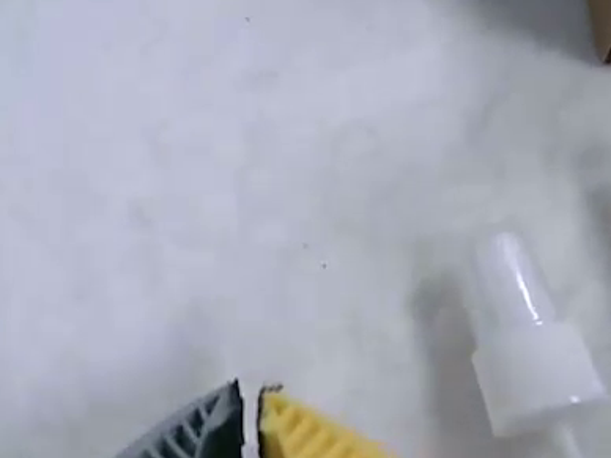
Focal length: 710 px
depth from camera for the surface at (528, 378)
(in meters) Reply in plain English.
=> The range from the camera to the surface at (528, 378) is 0.15 m.
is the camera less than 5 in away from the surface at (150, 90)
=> No.
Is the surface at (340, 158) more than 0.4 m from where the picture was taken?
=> No.
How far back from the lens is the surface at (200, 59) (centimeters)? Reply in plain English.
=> The estimated depth of the surface at (200, 59) from the camera is 20 cm.
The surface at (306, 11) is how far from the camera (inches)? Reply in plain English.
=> The z-distance from the camera to the surface at (306, 11) is 8 in.
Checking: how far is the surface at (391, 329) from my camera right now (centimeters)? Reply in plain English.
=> The surface at (391, 329) has a depth from the camera of 16 cm.
